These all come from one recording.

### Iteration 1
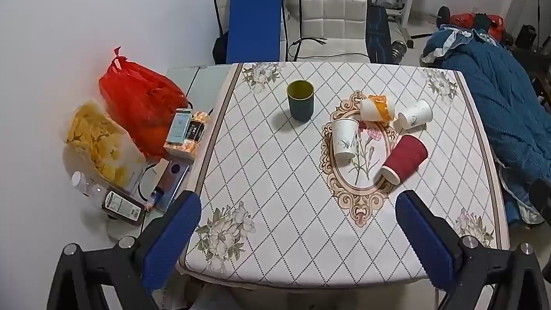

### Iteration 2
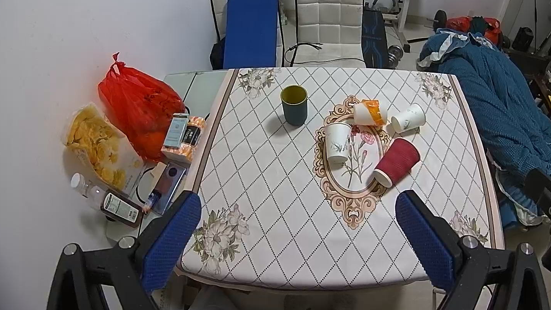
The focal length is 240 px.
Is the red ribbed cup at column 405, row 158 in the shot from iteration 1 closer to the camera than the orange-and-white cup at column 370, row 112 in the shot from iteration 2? yes
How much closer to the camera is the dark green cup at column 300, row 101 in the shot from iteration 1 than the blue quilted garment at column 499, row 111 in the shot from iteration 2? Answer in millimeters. 463 millimetres
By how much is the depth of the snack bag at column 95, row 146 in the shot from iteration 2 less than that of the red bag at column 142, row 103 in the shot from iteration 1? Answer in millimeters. 124 millimetres
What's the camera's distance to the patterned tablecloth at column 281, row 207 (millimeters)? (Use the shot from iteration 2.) 538 millimetres
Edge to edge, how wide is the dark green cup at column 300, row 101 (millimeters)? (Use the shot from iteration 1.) 63 millimetres
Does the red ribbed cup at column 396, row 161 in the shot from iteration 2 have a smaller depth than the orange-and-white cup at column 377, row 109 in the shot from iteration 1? yes
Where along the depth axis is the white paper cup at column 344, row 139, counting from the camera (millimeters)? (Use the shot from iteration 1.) 557 millimetres
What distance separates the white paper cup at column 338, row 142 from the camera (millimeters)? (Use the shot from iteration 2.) 569 millimetres
